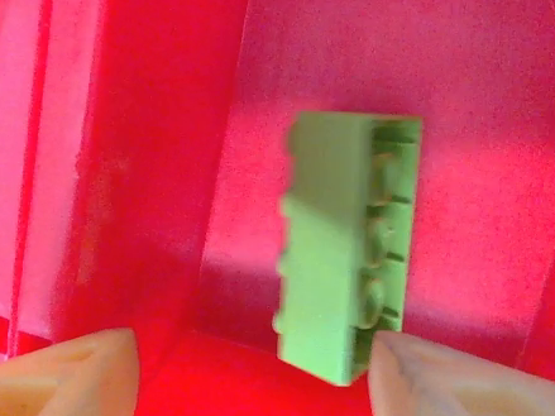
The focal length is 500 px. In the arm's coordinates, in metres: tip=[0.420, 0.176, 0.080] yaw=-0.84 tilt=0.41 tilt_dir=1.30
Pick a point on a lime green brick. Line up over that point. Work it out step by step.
Lime green brick: pixel (345, 245)
Spot straight below the gripper: (297, 266)
Error right in the picture ≈ 0.015 m
Error up in the picture ≈ 0.020 m
Picture right, in the arm's axes = (cos(yaw), sin(yaw)) = (cos(-0.84), sin(-0.84)) = (0.667, -0.745)
Picture up, in the arm's axes = (-sin(yaw), cos(yaw)) = (0.745, 0.667)
Move = error right · picture right + error up · picture up = 0.015 · (0.667, -0.745) + 0.020 · (0.745, 0.667) = (0.025, 0.002) m
New position = tip + move = (0.420, 0.176) + (0.025, 0.002) = (0.445, 0.178) m
Distance to move = √(0.025² + 0.002²) = 0.025 m
Already lined up (within 0.02 m)? 0.025 ≥ 0.02, so no
